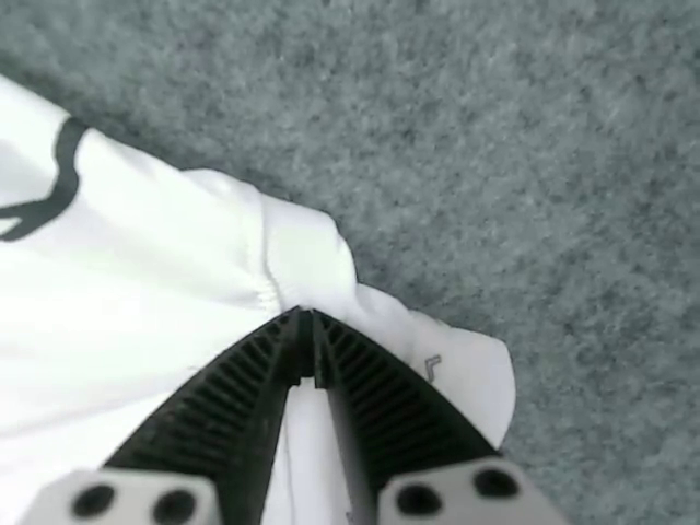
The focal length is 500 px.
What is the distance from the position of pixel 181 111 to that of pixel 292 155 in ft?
0.082

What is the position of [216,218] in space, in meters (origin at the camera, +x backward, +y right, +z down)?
(-0.108, -0.028, -0.008)

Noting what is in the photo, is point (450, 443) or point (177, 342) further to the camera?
point (177, 342)

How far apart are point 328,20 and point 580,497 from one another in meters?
0.146

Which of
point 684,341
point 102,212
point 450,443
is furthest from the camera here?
point 684,341

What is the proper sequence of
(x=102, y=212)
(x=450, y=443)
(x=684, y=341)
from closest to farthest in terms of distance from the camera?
1. (x=450, y=443)
2. (x=102, y=212)
3. (x=684, y=341)

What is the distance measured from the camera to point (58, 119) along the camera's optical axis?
0.329 ft

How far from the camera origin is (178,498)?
72 mm

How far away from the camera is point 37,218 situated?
0.105 metres

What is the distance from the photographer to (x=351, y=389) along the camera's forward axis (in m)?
0.097

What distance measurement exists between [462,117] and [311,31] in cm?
3.7

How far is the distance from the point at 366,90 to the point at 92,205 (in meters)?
0.063

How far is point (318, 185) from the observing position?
112 millimetres

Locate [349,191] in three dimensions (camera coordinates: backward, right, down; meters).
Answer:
(-0.113, 0.001, -0.015)

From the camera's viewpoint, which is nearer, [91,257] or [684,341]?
[91,257]

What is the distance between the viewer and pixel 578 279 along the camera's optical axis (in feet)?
0.405

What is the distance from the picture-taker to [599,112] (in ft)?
0.358

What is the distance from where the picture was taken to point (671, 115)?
0.110 m

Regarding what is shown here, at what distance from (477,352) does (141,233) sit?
3.30 inches

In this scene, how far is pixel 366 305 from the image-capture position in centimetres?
11.8

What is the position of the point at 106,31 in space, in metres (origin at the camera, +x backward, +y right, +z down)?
(-0.100, -0.047, -0.045)

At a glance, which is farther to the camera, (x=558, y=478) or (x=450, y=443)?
(x=558, y=478)

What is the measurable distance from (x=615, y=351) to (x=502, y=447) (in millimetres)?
40
